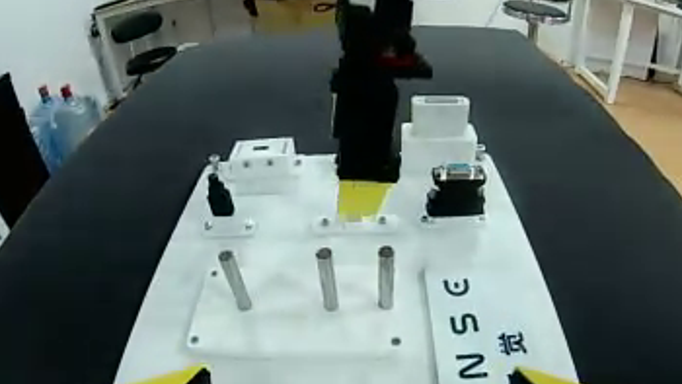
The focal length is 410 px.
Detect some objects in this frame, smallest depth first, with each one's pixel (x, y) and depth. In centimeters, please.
- silver metal peg: [386, 266]; 19.9 cm
- silver metal peg: [227, 260]; 20.0 cm
- silver metal peg: [324, 258]; 20.0 cm
- white plastic block: [431, 115]; 30.8 cm
- black stool: [145, 24]; 190.1 cm

